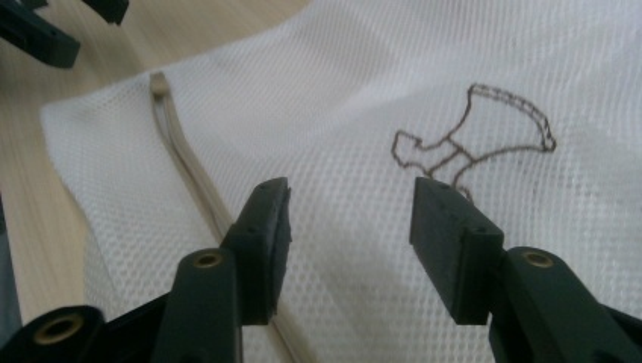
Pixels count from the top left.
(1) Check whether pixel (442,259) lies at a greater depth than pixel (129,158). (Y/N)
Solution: N
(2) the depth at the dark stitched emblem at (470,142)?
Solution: 182 millimeters
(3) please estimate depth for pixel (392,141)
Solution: 186 millimeters
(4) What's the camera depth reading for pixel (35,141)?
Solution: 210 millimeters
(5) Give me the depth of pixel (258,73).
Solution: 232 millimeters
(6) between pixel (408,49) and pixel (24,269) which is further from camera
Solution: Pixel (408,49)
